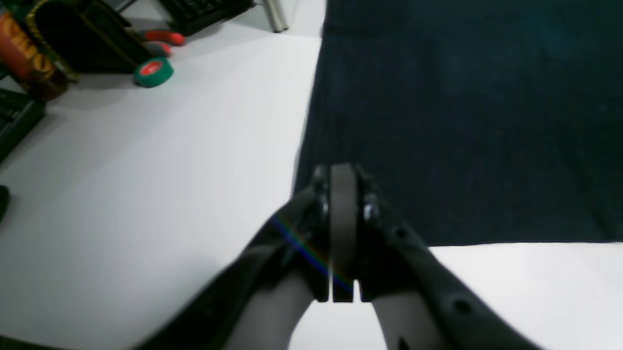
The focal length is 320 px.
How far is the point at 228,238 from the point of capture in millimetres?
283

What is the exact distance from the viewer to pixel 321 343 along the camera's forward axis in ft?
0.678

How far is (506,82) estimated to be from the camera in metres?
0.281

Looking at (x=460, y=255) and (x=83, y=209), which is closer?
(x=460, y=255)

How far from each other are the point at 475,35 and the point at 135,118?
438 mm

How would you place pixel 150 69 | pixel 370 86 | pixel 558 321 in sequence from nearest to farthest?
1. pixel 558 321
2. pixel 370 86
3. pixel 150 69

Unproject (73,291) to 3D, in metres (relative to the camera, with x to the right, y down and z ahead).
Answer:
(-0.220, 0.109, 0.308)

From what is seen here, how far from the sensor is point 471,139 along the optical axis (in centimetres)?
25.9

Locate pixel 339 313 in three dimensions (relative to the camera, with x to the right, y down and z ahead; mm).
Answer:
(20, 95, 213)

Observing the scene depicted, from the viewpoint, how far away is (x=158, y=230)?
12.53 inches

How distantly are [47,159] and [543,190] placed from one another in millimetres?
587

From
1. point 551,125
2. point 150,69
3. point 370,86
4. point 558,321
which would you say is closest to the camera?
point 558,321

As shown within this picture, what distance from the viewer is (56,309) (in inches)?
11.87

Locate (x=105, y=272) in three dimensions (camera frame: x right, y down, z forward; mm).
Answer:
(-191, 91, 310)

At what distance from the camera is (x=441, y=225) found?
0.732ft

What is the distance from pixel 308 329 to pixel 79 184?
35.0 cm

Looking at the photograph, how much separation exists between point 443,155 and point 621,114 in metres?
0.136

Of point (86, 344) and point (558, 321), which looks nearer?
point (558, 321)

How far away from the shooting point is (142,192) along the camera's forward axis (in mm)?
360

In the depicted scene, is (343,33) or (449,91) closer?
(449,91)

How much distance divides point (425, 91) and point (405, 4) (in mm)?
164

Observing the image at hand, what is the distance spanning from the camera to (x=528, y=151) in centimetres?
23.4

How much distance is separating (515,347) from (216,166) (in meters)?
0.329
